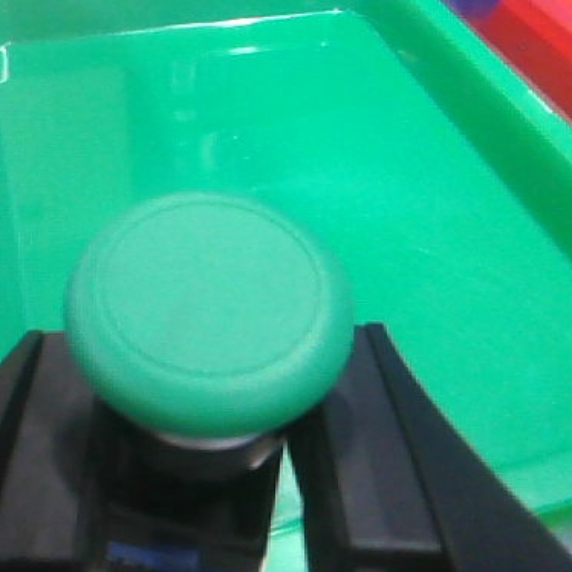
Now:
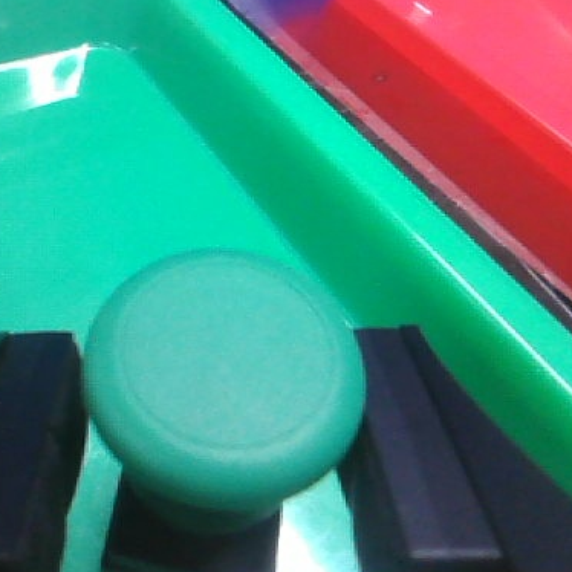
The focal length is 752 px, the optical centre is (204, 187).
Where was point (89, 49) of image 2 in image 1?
[337, 12]
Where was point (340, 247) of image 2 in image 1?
[473, 114]
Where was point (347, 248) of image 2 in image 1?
[477, 115]
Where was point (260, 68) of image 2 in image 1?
[442, 21]
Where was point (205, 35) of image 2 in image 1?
[411, 4]
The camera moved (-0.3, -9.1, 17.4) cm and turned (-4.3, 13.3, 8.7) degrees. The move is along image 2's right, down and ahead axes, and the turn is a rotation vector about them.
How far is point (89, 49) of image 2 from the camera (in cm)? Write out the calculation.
In image 1: (337, 12)
Lens distortion: small
Without the rotation = (337, 12) rotated by (4.3, -13.3, -8.7) degrees = (130, -52)
Parallax in y = -52 - 49 = -101 px
Pixels from centre = -52 - 187 = -239 px
Depth = (focal length * move down - pixels from centre * move ahead) / parallax = (752 * (-9.1) - (-239) * 17.4) / (-101) = (-6843.2 - (-4158.6)) / (-101) = -2684.6 / (-101) = 26.6 cm
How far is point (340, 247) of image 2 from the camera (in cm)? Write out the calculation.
In image 1: (473, 114)
Lens distortion: small
Without the rotation = (473, 114) rotated by (4.3, -13.3, -8.7) degrees = (273, 36)
Parallax in y = 36 - 247 = -211 px
Pixels from centre = 36 - 187 = -151 px
Depth = (focal length * move down - pixels from centre * move ahead) / parallax = (752 * (-9.1) - (-151) * 17.4) / (-211) = (-6843.2 - (-2627.4)) / (-211) = -4215.8 / (-211) = 20.0 cm
